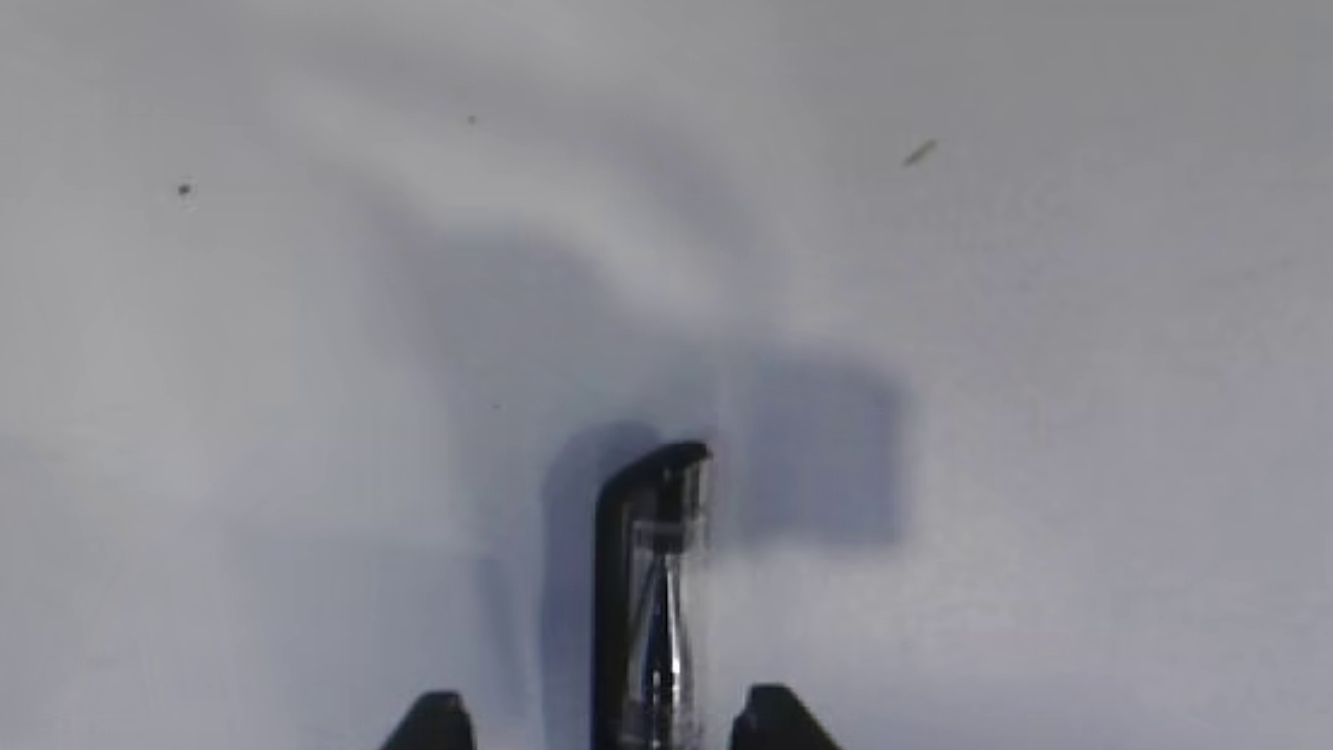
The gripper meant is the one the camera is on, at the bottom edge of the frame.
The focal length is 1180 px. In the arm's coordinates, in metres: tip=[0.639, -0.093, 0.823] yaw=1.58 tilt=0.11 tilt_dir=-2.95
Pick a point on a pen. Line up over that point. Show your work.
Pen: at (647, 727)
Spot straight below the gripper: (596, 631)
Offset right in the picture ≈ 0.006 m
Offset up in the picture ≈ -0.011 m
Picture right, in the arm's axes = (cos(yaw), sin(yaw)) = (cos(1.58), sin(1.58)) = (-0.009, 1.000)
Picture up, in the arm's axes = (-sin(yaw), cos(yaw)) = (-1.000, -0.009)
Move = offset right × picture right + offset up × picture up = 0.006 × (-0.009, 1.000) + (-0.011) × (-1.000, -0.009) = (0.011, 0.006) m
Goal = tip + move = (0.639, -0.093) + (0.011, 0.006) = (0.650, -0.087) m
Distance to move = √(0.011² + 0.006²) = 0.013 m
Already lined up (within 0.02 m)? 0.013 < 0.02, so yes
